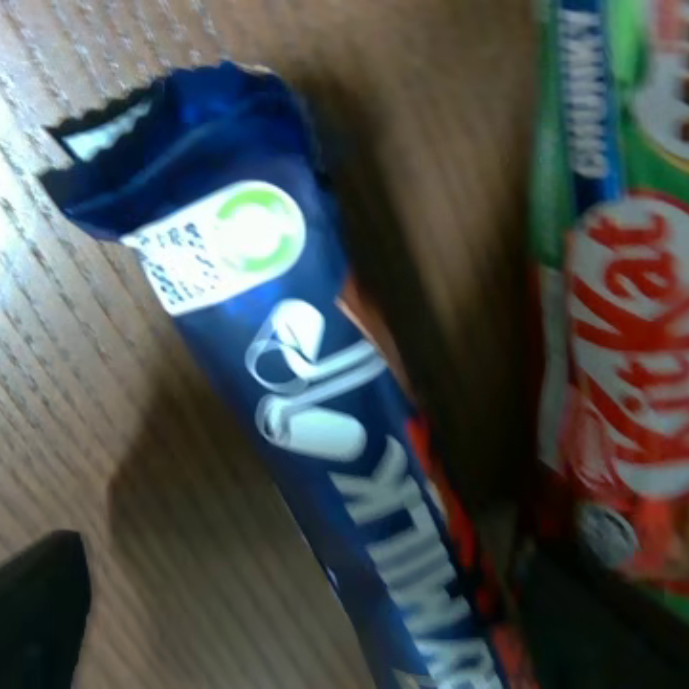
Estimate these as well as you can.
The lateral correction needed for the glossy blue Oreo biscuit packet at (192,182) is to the left.
